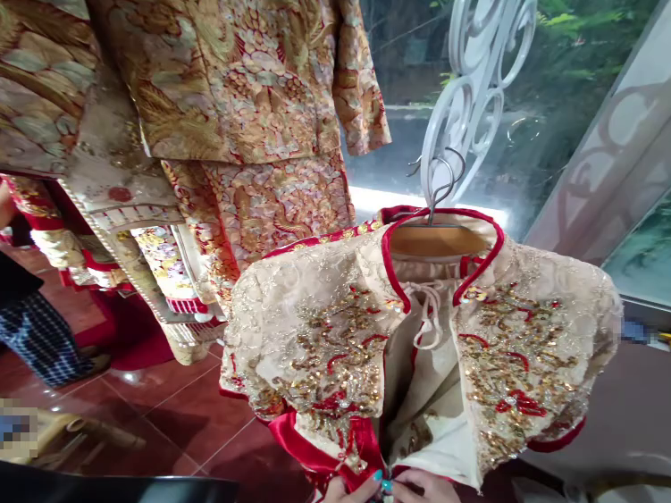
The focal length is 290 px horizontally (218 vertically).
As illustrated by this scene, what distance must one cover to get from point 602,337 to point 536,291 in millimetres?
107

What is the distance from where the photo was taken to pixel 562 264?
0.284 m

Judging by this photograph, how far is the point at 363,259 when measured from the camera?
11.28 inches

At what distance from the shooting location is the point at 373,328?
32.7 cm

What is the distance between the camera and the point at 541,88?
1.625 metres

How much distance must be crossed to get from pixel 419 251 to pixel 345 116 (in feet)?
1.523

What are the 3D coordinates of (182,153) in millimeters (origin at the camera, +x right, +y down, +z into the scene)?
(-193, -165, 392)

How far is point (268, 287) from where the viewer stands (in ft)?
0.983

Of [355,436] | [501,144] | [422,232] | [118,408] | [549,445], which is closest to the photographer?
[422,232]

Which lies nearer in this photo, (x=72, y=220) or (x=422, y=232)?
(x=422, y=232)

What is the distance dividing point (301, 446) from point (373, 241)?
1.430ft

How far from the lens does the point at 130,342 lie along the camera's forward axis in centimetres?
171.4

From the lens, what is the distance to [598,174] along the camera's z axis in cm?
48.3

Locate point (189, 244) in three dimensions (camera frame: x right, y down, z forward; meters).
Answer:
(-0.277, -0.015, 0.572)

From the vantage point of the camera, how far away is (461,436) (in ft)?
1.095

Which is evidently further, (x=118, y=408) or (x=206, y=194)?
(x=118, y=408)

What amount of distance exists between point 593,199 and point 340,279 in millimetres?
540

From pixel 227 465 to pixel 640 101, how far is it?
185.2 centimetres

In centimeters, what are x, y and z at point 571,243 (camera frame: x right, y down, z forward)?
(50.4, -2.2, 57.6)

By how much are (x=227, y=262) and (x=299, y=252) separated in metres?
0.279

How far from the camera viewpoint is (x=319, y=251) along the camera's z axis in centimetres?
30.0

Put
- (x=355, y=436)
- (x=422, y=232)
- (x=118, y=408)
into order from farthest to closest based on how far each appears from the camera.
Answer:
(x=118, y=408) > (x=355, y=436) > (x=422, y=232)

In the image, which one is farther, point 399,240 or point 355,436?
point 355,436
